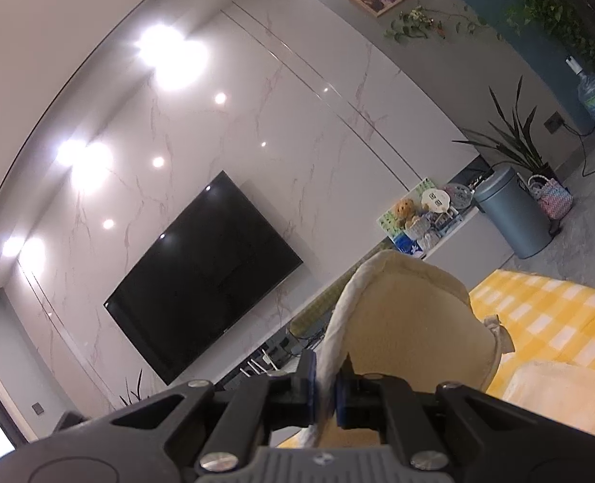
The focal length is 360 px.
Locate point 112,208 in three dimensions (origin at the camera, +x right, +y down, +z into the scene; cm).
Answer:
(-122.2, -23.7, 213.7)

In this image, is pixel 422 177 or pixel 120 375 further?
pixel 120 375

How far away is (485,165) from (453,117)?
33.2cm

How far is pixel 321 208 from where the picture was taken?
193.0 cm

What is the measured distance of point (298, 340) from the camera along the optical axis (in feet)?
6.441

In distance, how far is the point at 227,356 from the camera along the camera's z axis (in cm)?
202.3

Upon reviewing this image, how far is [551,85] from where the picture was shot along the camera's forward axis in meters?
1.693

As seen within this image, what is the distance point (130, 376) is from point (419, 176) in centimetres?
223.2

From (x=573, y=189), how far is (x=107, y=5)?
112.64 inches

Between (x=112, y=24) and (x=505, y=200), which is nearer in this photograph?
(x=505, y=200)

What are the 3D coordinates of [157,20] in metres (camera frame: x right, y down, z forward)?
(-0.893, -1.397, 1.809)

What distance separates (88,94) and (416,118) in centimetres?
203.9

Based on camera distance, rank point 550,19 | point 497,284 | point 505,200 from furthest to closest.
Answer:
point 550,19, point 505,200, point 497,284

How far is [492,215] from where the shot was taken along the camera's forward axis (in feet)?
4.707

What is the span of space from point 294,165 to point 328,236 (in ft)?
1.414

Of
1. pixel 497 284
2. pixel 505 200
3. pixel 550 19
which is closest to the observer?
pixel 497 284

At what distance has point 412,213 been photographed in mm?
1781

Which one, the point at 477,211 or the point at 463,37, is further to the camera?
the point at 463,37

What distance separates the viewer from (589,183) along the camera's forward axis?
1.359 metres

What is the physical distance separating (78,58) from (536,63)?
290.1cm

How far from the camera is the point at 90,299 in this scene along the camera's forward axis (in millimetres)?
2179

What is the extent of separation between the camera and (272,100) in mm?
1969

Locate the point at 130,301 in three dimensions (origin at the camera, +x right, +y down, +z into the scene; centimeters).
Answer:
(-103.4, 34.7, 201.7)
